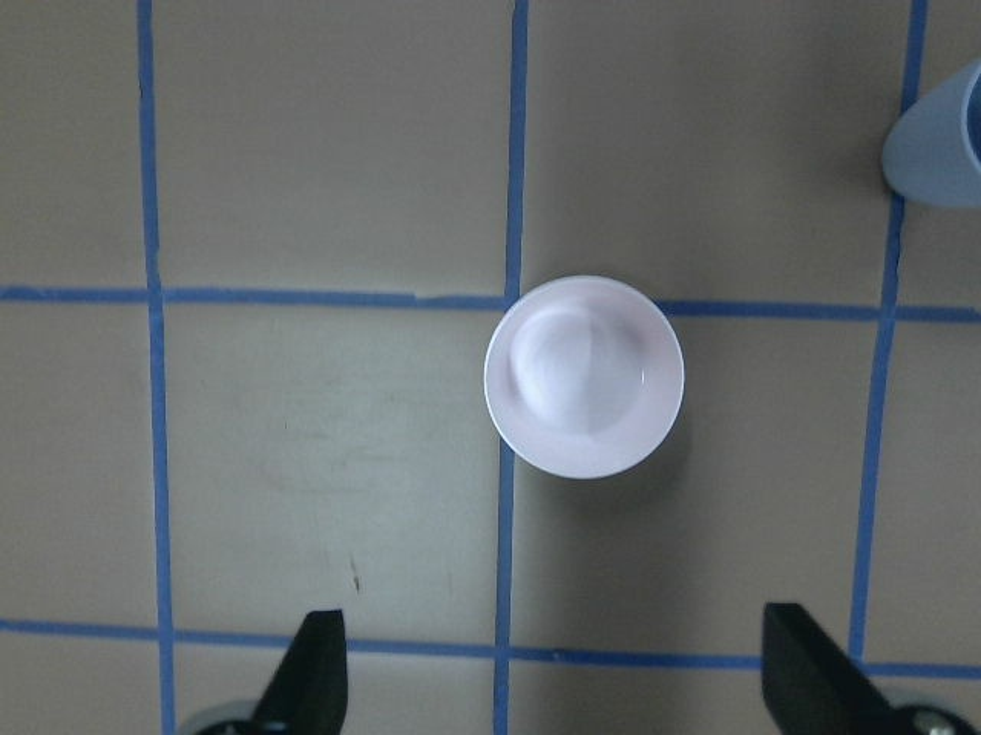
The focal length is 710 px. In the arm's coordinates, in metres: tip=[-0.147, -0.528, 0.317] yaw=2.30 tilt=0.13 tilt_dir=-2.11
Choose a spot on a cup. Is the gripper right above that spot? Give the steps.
Cup: at (931, 164)
Where the gripper would land: (536, 462)
Error right in the picture ≈ 0.225 m
Error up in the picture ≈ 0.171 m
Picture right, in the arm's axes = (cos(yaw), sin(yaw)) = (cos(2.30), sin(2.30)) = (-0.666, 0.746)
Picture up, in the arm's axes = (-sin(yaw), cos(yaw)) = (-0.746, -0.666)
Move = error right × picture right + error up × picture up = 0.225 × (-0.666, 0.746) + 0.171 × (-0.746, -0.666) = (-0.277, 0.054) m
New position = tip + move = (-0.147, -0.528) + (-0.277, 0.054) = (-0.424, -0.474) m
Distance to move = √((-0.277)² + 0.054²) = 0.282 m
Lined up (within 0.02 m)? 0.282 ≥ 0.02, so no
